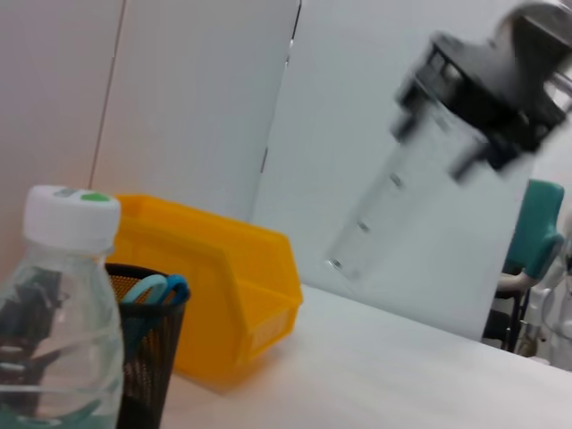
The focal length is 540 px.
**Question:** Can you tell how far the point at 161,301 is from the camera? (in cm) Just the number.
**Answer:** 34.3

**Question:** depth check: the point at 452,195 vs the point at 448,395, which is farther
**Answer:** point at 452,195

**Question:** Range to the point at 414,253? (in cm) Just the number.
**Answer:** 83.3

